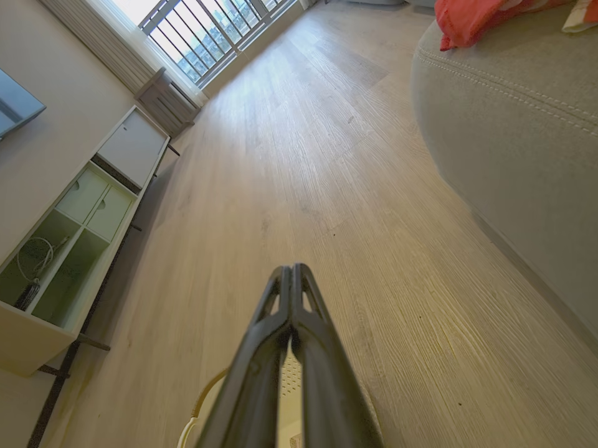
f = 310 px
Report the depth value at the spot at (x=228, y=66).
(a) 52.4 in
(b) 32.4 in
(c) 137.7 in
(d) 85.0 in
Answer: (c) 137.7 in
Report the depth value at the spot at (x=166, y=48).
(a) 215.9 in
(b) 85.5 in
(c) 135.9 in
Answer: (c) 135.9 in
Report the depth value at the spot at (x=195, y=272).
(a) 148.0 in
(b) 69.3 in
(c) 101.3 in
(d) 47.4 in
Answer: (d) 47.4 in
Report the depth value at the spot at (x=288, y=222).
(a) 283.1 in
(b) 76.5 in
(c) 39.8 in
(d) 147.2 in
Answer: (c) 39.8 in
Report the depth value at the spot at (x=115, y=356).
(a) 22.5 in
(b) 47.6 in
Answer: (b) 47.6 in
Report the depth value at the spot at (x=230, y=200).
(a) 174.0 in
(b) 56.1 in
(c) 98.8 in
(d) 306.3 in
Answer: (b) 56.1 in
